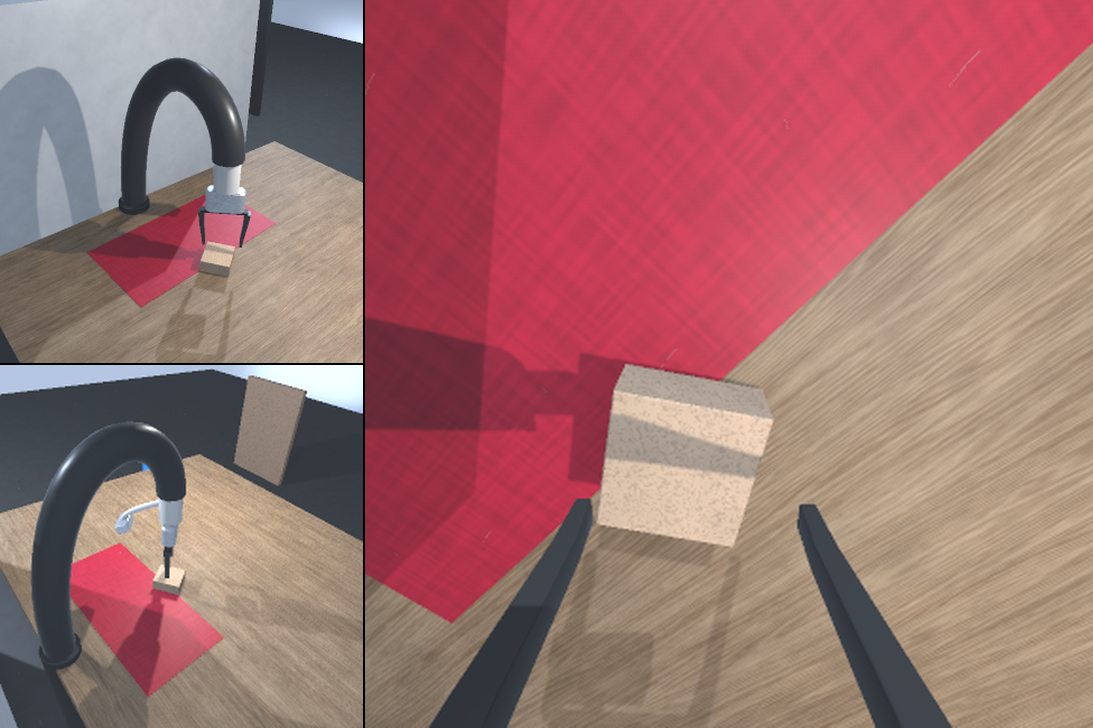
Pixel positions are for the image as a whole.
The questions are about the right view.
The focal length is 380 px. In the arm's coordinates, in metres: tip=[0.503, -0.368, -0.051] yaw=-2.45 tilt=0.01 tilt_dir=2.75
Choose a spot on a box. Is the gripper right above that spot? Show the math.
Box: pixel (682, 456)
Where the gripper would land: (694, 470)
Offset right in the image ≈ -0.006 m
Offset up in the image ≈ 0.009 m
Image right, in the arm's axes = (cos(yaw), sin(yaw)) = (cos(-2.45), sin(-2.45)) = (-0.770, -0.638)
Image up, in the arm's axes = (-sin(yaw), cos(yaw)) = (0.638, -0.770)
Move = offset right × image right + offset up × image up = -0.006 × (-0.770, -0.638) + 0.009 × (0.638, -0.770) = (0.010, -0.003) m
Target = tip + move = (0.503, -0.368) + (0.010, -0.003) = (0.513, -0.371) m
Length of the move = √(0.010² + (-0.003)²) = 0.010 m
Lined up (within 0.02 m)? 0.010 < 0.02, so yes
